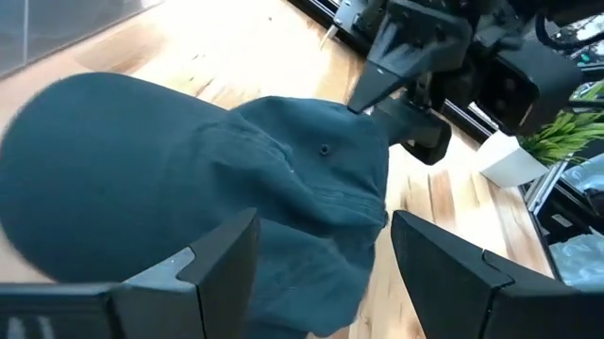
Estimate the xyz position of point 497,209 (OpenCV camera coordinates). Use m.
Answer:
(0.280, 0.054, 0.437)

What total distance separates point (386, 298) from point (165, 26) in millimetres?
310

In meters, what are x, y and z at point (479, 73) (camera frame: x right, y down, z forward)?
(0.129, -0.072, 0.222)

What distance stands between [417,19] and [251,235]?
0.178 m

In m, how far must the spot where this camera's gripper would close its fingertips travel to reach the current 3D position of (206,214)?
0.069

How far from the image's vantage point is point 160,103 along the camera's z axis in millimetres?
186

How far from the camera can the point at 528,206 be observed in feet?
1.639

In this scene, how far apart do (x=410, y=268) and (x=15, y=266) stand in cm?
16.9

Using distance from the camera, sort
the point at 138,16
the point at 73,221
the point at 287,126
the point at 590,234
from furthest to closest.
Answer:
the point at 590,234 > the point at 138,16 > the point at 287,126 > the point at 73,221

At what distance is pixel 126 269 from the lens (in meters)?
0.143

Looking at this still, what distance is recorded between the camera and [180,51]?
0.277 meters

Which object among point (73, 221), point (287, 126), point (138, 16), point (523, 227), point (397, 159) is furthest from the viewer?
point (523, 227)

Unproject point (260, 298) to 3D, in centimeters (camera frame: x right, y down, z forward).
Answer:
(-2.2, 6.2, 14.9)

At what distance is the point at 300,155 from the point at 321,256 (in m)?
0.063

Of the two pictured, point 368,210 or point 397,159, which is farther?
point 397,159

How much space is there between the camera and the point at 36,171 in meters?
0.137

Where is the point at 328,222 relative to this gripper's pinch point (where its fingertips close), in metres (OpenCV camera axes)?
(0.005, 0.011, 0.073)

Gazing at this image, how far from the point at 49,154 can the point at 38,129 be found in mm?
15

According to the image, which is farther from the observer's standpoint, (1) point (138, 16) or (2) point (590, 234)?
(2) point (590, 234)

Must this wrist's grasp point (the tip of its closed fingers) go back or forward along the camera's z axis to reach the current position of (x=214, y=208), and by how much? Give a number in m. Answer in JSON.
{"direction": "forward", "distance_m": 0.039}

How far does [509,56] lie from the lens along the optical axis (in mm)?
207

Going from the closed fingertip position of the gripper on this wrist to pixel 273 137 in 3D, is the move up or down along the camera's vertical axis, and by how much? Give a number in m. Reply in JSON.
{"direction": "up", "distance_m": 0.041}

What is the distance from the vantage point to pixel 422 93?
0.814ft

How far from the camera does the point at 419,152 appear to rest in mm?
296

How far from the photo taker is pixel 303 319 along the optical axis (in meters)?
0.158

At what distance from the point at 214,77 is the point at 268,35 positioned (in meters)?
0.134

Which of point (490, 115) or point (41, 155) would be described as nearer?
point (41, 155)
